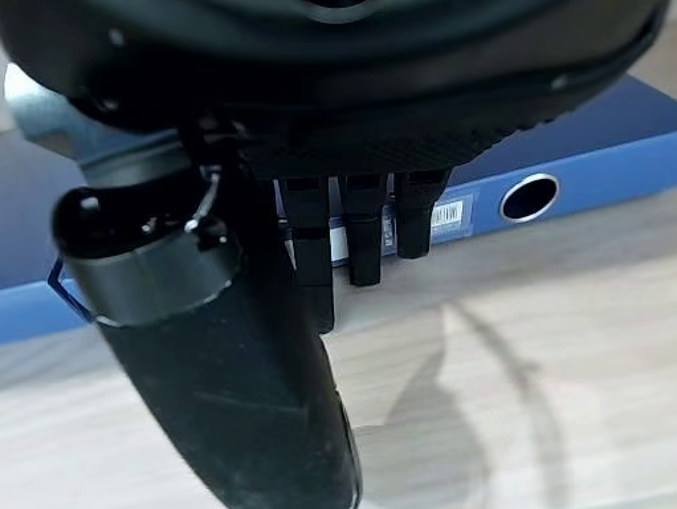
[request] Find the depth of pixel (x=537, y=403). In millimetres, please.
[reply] 147 mm
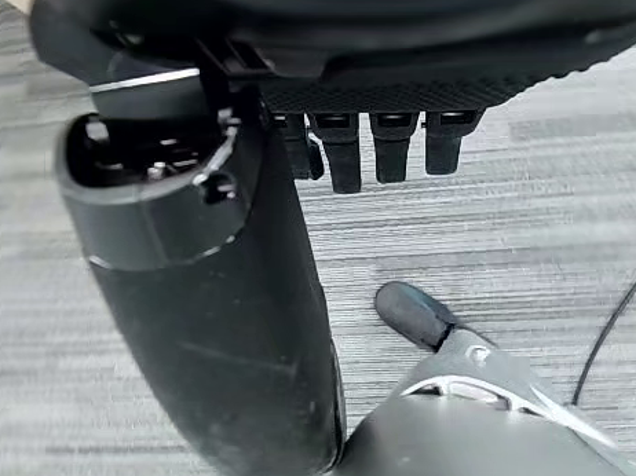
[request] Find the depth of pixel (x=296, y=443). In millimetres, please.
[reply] 94 mm
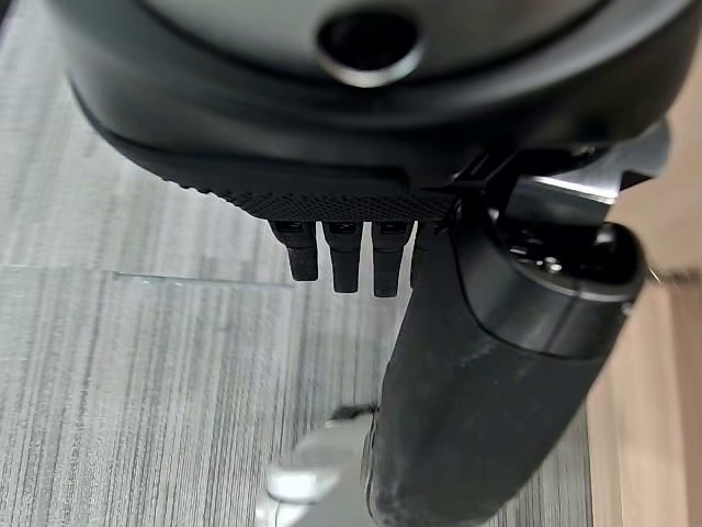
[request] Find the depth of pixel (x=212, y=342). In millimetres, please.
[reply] 533 mm
